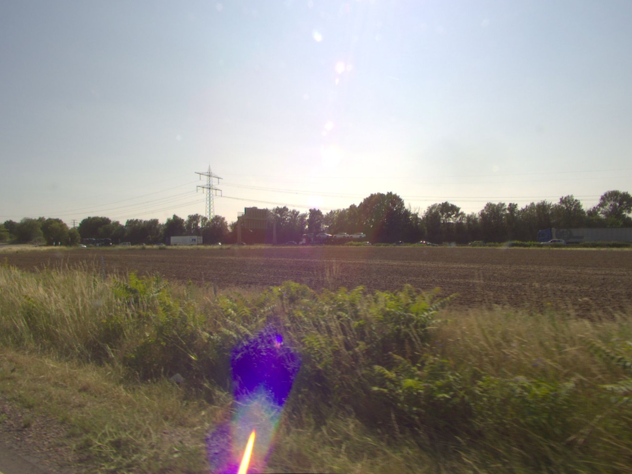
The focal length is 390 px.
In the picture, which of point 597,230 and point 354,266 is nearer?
point 354,266

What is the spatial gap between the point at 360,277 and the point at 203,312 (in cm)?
959

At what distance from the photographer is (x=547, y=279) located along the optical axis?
15152 millimetres

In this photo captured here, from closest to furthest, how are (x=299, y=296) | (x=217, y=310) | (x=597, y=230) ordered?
1. (x=217, y=310)
2. (x=299, y=296)
3. (x=597, y=230)

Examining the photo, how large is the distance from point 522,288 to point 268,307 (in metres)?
9.75

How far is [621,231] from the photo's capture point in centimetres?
8078

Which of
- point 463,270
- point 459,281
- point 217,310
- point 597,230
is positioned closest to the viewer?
point 217,310

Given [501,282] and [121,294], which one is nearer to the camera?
[121,294]

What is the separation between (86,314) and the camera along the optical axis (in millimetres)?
6785

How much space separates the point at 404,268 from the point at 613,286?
8986 mm

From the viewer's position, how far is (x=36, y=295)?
752cm

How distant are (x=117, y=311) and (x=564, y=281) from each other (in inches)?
585

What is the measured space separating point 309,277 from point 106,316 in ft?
30.1

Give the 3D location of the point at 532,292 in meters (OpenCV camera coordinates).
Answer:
(6.19, 1.55, 11.52)

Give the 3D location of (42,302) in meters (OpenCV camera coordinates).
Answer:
(-5.10, 1.18, 6.92)

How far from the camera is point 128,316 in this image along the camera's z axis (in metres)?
6.07

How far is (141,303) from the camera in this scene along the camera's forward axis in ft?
22.7

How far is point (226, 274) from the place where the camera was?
15818 mm

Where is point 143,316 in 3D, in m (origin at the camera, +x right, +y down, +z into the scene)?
(-3.12, 1.39, 6.82)

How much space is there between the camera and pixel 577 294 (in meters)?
11.4

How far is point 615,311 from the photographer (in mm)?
8768

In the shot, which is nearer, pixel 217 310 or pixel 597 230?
pixel 217 310

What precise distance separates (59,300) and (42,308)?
0.43 metres
